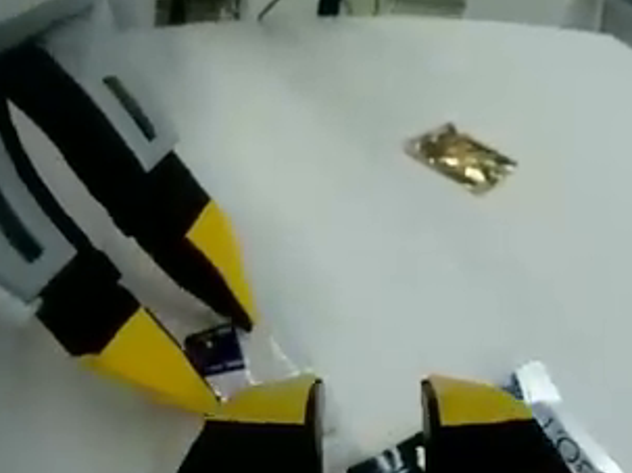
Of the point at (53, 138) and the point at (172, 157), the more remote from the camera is the point at (172, 157).
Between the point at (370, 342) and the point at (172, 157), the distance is 4 inches.
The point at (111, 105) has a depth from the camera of 5 inches.
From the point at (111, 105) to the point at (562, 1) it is 99 inches.
